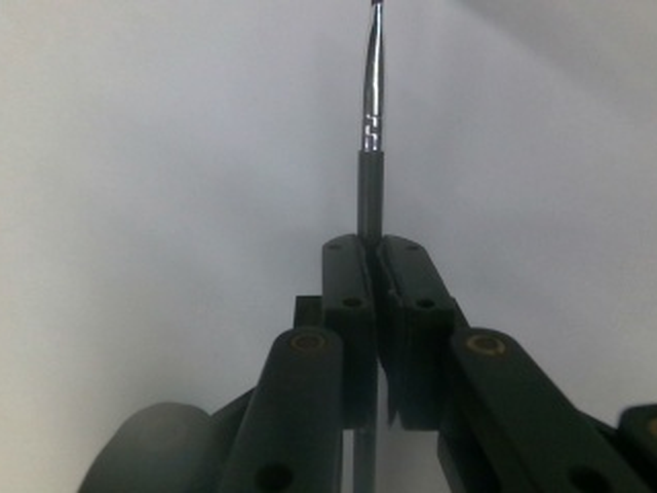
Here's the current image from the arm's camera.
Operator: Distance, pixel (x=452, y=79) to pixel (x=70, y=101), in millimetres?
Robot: 112
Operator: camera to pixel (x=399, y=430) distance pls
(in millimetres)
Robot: 120
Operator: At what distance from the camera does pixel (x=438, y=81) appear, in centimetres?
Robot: 12.4
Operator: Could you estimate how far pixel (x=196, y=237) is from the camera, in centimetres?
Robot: 13.2
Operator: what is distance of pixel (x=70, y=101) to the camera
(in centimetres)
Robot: 13.3
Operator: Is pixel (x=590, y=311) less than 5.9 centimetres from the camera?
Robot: No.
